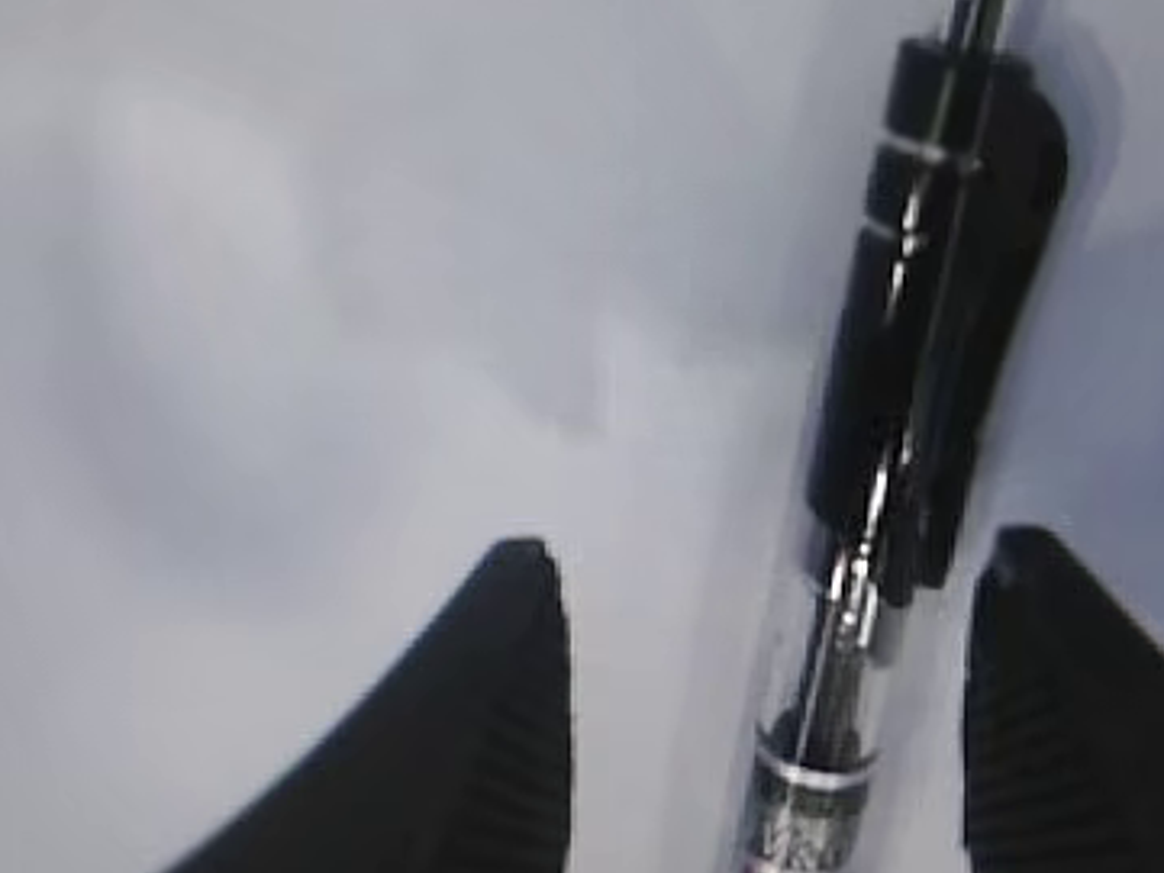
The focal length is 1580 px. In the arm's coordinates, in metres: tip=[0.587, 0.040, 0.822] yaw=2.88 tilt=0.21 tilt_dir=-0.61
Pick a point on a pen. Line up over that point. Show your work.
Pen: at (910, 442)
Where the gripper would land: (794, 457)
Gap right in the image ≈ 0.010 m
Gap up in the image ≈ 0.003 m
Image right, in the arm's axes = (cos(yaw), sin(yaw)) = (cos(2.88), sin(2.88)) = (-0.966, 0.259)
Image up, in the arm's axes = (-sin(yaw), cos(yaw)) = (-0.259, -0.966)
Move = gap right · image right + gap up · image up = 0.010 · (-0.966, 0.259) + 0.003 · (-0.259, -0.966) = (-0.010, 0.000) m
New position = tip + move = (0.587, 0.040) + (-0.010, 0.000) = (0.577, 0.040) m
Distance to move = √((-0.010)² + 0.000²) = 0.010 m
Already lined up (within 0.02 m)? 0.010 < 0.02, so yes
